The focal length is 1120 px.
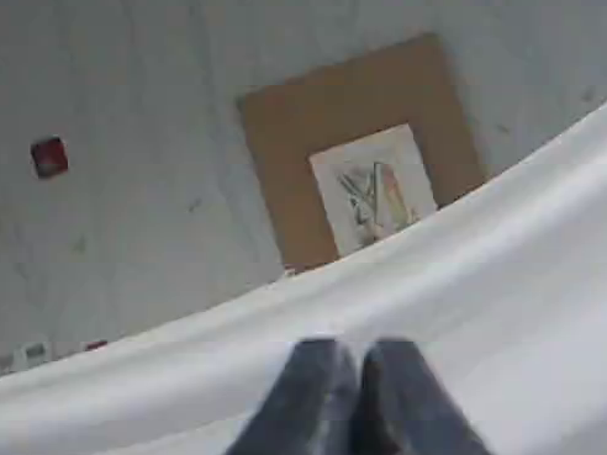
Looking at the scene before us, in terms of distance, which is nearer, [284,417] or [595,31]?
[284,417]

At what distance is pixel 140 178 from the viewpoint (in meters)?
3.797

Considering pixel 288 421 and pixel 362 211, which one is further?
pixel 362 211

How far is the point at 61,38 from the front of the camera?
386.9 centimetres

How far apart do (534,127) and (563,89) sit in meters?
0.155

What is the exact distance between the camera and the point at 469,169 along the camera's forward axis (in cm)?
364.2

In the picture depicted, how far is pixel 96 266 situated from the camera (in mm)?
3797

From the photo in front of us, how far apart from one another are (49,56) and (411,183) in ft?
4.318

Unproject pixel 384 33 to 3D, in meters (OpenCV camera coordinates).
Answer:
(0.269, -0.645, 3.697)

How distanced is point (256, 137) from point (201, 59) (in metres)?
0.327

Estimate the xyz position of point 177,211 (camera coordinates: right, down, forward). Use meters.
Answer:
(-0.420, -0.055, 3.769)

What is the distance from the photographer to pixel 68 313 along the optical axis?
3.799 m

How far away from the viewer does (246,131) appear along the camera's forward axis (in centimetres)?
375.1

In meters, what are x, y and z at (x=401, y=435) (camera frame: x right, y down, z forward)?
(0.008, 0.017, 0.093)

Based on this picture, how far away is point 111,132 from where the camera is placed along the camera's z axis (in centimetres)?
382.2

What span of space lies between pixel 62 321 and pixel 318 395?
3.796m

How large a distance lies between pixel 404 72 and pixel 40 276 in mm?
1394

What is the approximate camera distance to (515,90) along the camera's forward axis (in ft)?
11.860

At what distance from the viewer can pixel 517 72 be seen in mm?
3617

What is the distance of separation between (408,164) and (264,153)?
1.590 feet
